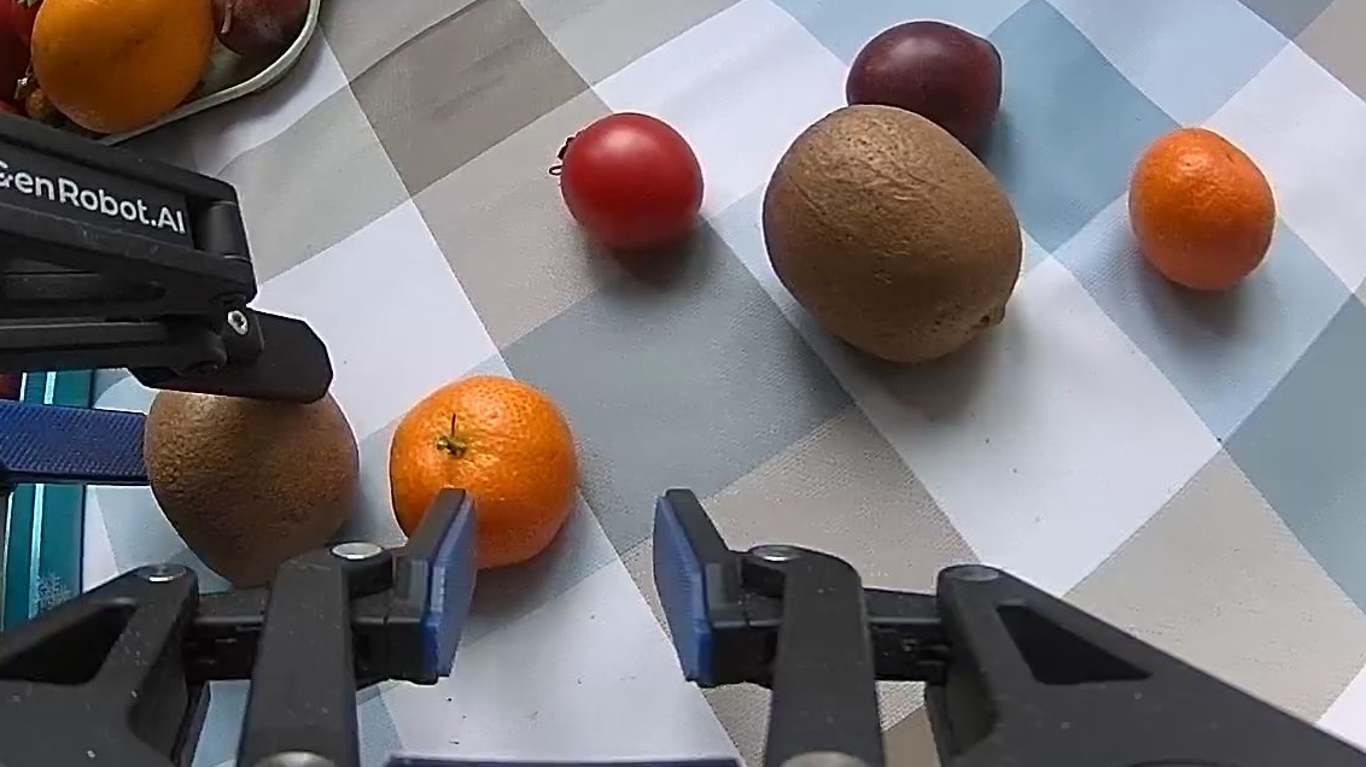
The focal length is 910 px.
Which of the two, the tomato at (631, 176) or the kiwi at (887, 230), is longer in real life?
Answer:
The kiwi
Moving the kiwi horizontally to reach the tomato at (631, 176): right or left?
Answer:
Left
